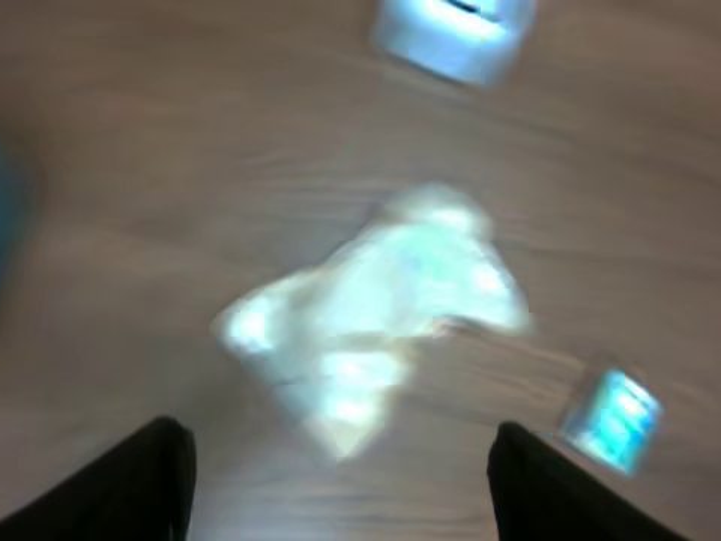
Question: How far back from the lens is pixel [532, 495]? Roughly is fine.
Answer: 3 in

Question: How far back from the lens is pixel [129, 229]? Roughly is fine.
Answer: 16 in

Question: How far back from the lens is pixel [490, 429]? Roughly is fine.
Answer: 18 in

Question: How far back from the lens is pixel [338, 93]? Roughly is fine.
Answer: 18 in

